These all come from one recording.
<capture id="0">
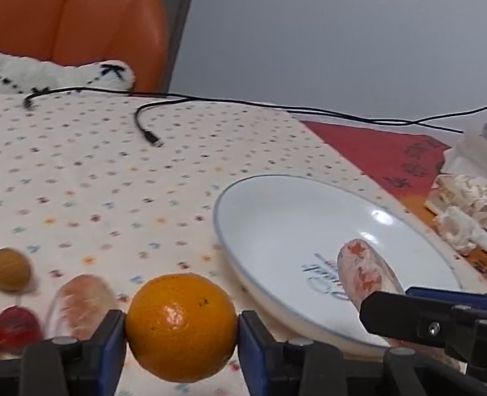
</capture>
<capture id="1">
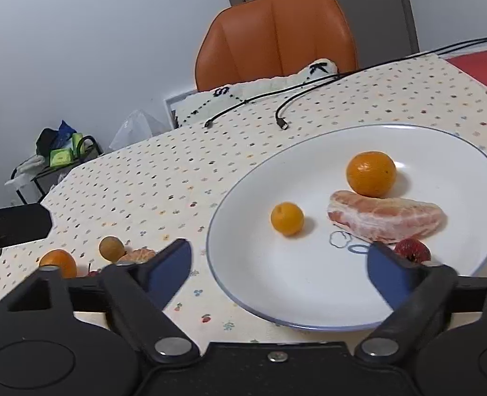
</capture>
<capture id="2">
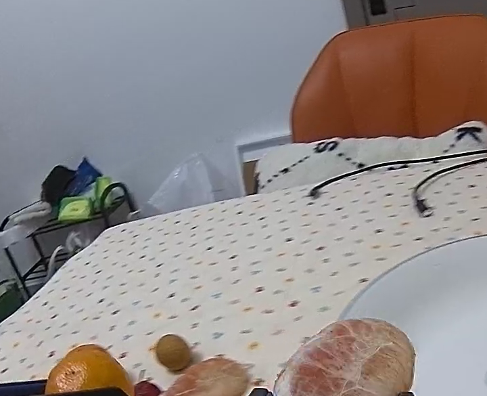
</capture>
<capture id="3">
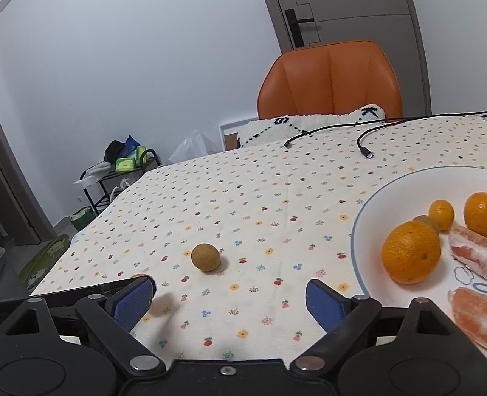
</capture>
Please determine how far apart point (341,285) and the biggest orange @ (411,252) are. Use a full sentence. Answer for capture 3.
The distance from point (341,285) to the biggest orange @ (411,252) is 62 mm.
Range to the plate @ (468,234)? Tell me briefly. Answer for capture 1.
From the lens, the plate @ (468,234) is about 189 mm away.
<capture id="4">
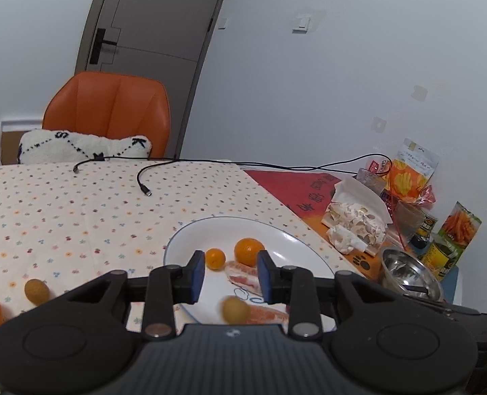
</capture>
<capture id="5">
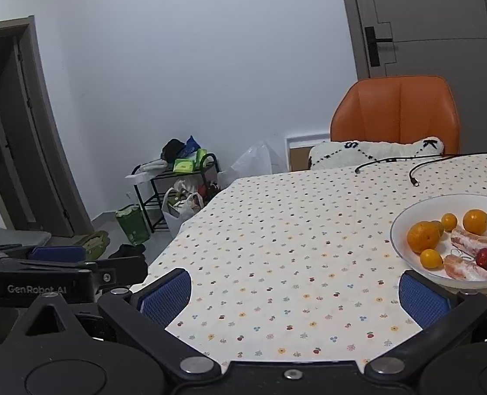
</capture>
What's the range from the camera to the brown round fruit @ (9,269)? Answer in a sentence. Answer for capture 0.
The distance between the camera and the brown round fruit @ (9,269) comes out to 240 mm.
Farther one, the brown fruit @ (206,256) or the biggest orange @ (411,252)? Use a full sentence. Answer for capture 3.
Ranking the brown fruit @ (206,256) and the biggest orange @ (411,252) by depth, the farther comes out as the brown fruit.
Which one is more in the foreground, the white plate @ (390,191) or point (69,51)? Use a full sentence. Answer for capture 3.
Of the white plate @ (390,191) and point (69,51), the shallower in depth is the white plate @ (390,191).
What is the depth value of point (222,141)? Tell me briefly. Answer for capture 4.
The z-distance from the camera to point (222,141) is 1515 mm.
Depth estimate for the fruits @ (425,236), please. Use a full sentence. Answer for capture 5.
In camera coordinates, the fruits @ (425,236) have a depth of 355 mm.
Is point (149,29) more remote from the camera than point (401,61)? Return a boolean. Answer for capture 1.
True
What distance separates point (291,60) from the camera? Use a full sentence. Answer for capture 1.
Relative to the camera, point (291,60) sits at a depth of 913 mm.
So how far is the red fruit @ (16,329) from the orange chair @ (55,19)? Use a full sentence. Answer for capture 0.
A string stretched from the red fruit @ (16,329) to the orange chair @ (55,19) would measure 844 mm.
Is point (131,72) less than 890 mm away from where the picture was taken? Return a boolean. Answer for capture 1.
False
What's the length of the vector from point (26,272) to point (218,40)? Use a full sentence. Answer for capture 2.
In the real scene, point (26,272) and point (218,40) are separated by 1380 mm, point to point.
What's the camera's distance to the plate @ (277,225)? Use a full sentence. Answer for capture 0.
Looking through the camera, the plate @ (277,225) is about 388 mm away.
